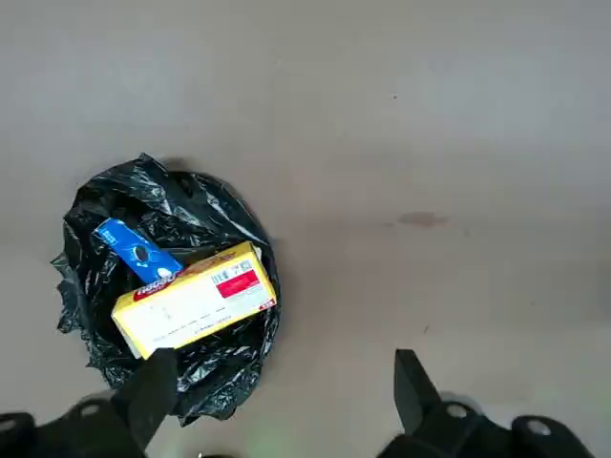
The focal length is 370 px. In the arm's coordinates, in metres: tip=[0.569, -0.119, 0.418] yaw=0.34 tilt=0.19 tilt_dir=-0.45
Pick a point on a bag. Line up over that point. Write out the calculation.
Bag: at (100, 219)
Spot straight below the gripper: (268, 196)
Offset right in the picture: about -0.224 m
Offset up in the picture: about -0.018 m
Picture right, in the arm's axes = (cos(yaw), sin(yaw)) = (cos(0.34), sin(0.34)) = (0.943, 0.333)
Picture up, in the arm's axes = (-sin(yaw), cos(yaw)) = (-0.333, 0.943)
Move = offset right * picture right + offset up * picture up = -0.224 * (0.943, 0.333) + (-0.018) * (-0.333, 0.943) = (-0.205, -0.092) m
Goal = tip + move = (0.569, -0.119) + (-0.205, -0.092) = (0.364, -0.211) m
Length of the move = sqrt((-0.205)^2 + (-0.092)^2) = 0.225 m
Lined up to begin with (within 0.02 m)? 0.225 >= 0.02, so no
